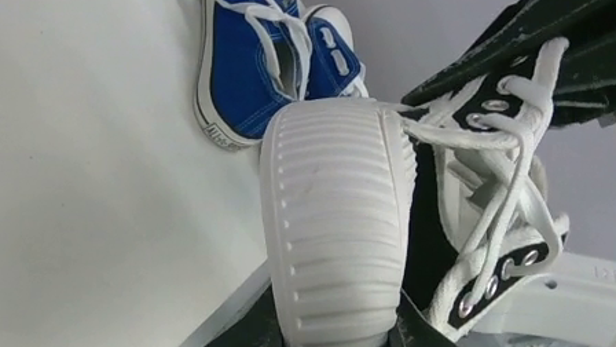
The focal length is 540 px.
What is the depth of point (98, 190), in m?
0.342
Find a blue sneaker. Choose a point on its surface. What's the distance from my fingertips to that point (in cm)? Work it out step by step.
Where the fingertips would meet: pixel (337, 292), depth ≈ 14.9 cm
Blue sneaker: pixel (255, 46), depth ≈ 41.7 cm
Forward = object depth - fingertip depth = 41.7 - 14.9 = 26.8 cm
Right of the fingertips ≈ -6.3 cm
Down from the fingertips ≈ -15.6 cm
Total distance = √(forward² + right² + down²) = √(26.8² + (-6.3)² + (-15.6)²) = 31.6 cm
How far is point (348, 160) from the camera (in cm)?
11.2
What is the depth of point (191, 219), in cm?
39.4
